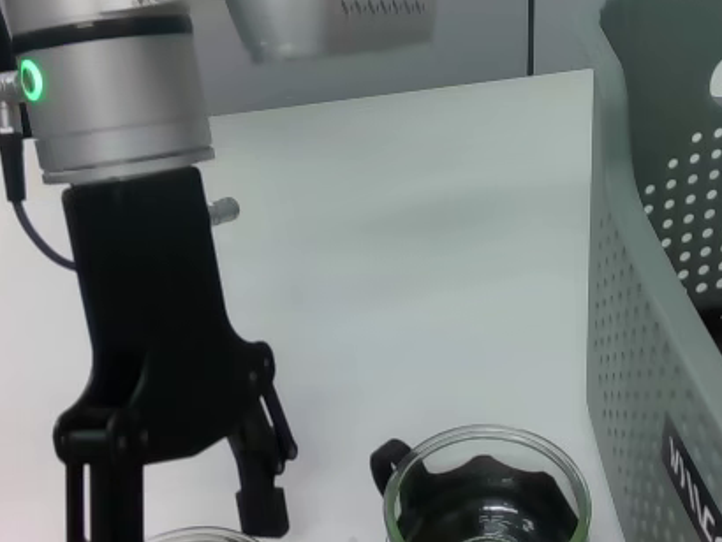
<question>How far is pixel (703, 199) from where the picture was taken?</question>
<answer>about 46.5 cm</answer>
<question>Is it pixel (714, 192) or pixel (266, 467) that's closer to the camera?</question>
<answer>pixel (266, 467)</answer>
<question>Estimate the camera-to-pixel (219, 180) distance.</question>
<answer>about 66.1 cm</answer>
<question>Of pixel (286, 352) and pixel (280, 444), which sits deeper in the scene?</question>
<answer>pixel (286, 352)</answer>
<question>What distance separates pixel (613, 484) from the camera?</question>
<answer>about 42.8 cm</answer>
